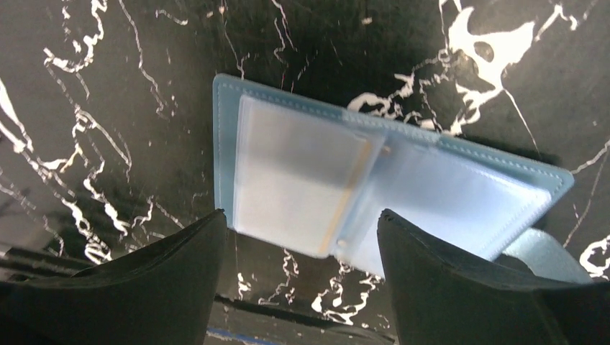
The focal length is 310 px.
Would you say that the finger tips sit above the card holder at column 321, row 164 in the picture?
no
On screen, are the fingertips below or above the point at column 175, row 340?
above
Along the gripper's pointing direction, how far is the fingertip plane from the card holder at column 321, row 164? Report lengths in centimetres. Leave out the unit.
2.0
